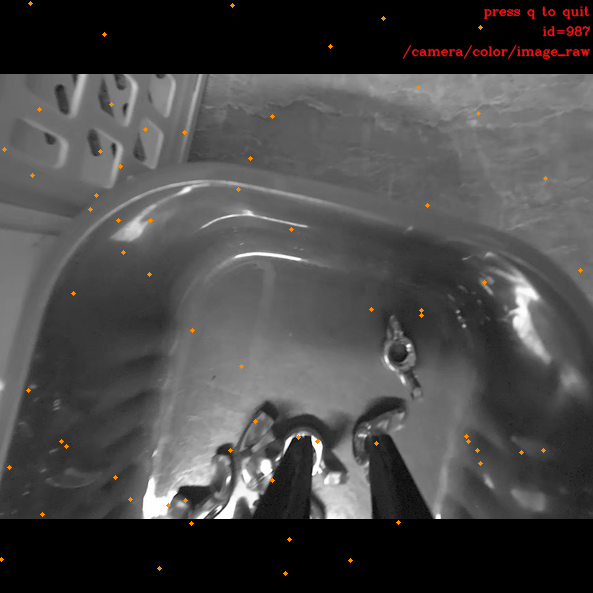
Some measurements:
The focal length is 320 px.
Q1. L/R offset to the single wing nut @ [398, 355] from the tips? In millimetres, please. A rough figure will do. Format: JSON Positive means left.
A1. {"left_mm": -27}

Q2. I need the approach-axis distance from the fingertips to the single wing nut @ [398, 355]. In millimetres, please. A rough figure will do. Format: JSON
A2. {"estimate_mm": 53}

